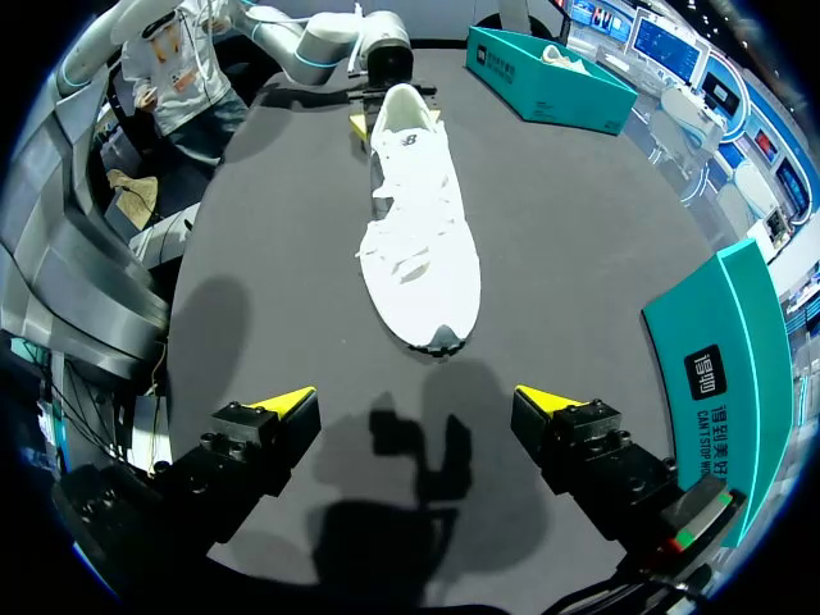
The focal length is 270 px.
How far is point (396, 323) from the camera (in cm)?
22.0
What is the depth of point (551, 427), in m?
0.074
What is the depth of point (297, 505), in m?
0.180
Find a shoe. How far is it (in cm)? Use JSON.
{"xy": [418, 231], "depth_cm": 22.0}
